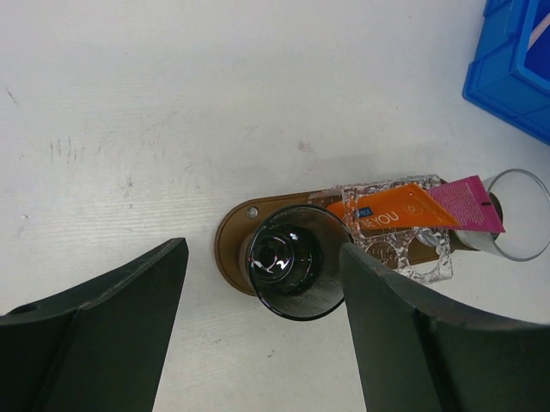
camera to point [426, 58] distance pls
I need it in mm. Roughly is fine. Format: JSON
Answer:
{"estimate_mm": 452}
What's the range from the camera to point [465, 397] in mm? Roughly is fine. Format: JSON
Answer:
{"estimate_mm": 57}
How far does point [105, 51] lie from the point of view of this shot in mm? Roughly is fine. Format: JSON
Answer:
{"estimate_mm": 341}
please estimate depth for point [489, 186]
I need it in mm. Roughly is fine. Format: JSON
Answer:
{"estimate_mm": 289}
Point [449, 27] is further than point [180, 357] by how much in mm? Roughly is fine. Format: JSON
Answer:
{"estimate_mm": 128}
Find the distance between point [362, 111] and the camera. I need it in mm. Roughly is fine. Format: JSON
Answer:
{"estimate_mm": 418}
